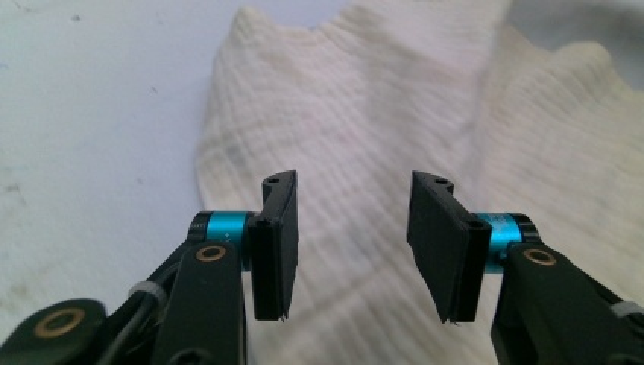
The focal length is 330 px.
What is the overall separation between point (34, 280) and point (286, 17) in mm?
220

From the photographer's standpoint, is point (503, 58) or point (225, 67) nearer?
point (225, 67)

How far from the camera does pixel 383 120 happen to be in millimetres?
194

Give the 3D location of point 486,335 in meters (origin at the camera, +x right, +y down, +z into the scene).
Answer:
(0.066, 0.062, 0.132)

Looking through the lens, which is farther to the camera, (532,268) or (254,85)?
(254,85)

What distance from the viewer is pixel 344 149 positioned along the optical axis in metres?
0.181

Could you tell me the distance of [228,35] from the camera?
0.231 metres

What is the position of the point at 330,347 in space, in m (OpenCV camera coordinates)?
(0.003, 0.063, 0.127)

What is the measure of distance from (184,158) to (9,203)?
7.9cm

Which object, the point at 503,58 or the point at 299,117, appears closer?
the point at 299,117

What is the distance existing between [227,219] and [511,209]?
0.145 m

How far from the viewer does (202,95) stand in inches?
7.78

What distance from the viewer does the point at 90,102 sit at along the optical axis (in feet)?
0.621

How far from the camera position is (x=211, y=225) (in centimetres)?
8.1

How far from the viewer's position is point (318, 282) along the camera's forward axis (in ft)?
0.460

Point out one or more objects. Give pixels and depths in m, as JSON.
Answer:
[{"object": "cloth", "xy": [365, 114], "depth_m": 0.196}, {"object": "bare mat", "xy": [91, 114], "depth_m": 0.185}]

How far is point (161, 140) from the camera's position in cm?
17.7

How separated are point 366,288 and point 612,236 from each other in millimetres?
127
